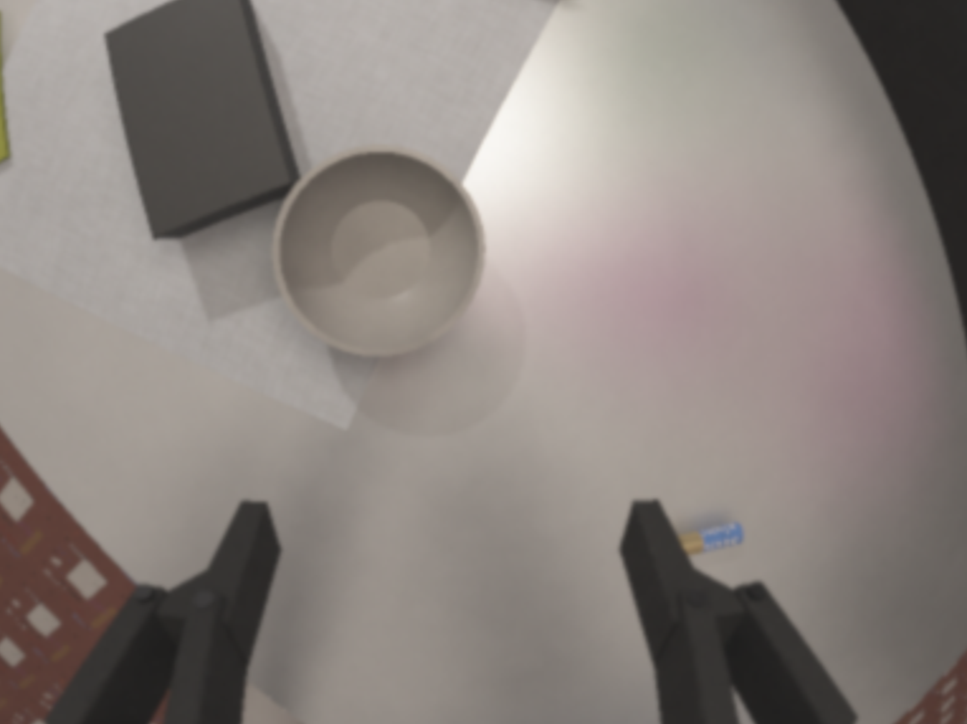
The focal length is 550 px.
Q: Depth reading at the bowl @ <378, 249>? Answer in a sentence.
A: The range from the camera to the bowl is 24.7 centimeters.
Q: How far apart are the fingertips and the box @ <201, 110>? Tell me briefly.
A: The box @ <201, 110> sits 19.8 centimeters from the gripper's fingertips.
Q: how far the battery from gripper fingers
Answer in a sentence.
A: The straight-line distance between the gripper tips and the battery is 23.8 centimeters.
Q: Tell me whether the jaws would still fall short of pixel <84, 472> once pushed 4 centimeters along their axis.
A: Yep
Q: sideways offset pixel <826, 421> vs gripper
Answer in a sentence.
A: The sideways correction needed to align the end effector with pixel <826, 421> is 24.9 centimeters to the right.
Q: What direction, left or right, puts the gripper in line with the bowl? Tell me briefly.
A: The bowl lies to the gripper's left.
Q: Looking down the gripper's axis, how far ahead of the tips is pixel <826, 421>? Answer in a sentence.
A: In the gripper's forward direction, the gap from the tips to pixel <826, 421> measures 15.1 centimeters.
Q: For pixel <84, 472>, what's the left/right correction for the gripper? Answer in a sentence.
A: Lining my fingers up with pixel <84, 472> takes a sideways move of 21.1 centimeters to the left.
